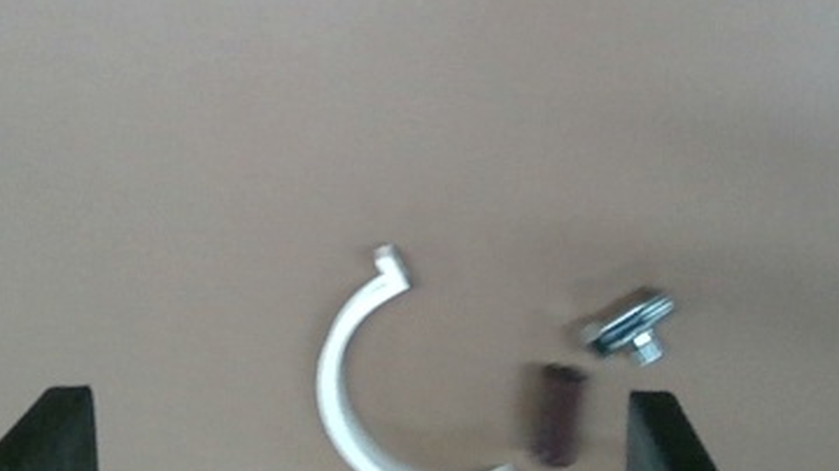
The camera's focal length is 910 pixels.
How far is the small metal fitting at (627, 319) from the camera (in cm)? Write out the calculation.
Actual size: about 4.0 cm
Edges: (619, 351), (635, 292)
Size in pixels = sqrt((635 - 619)^2 + (351 - 292)^2) = 61 px
Depth = focal length * actual size / size in pixels = 910 * 4.0 / 61 = 59.7 cm
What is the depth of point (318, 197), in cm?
60.8
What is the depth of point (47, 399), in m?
0.156
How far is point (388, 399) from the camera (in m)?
0.621
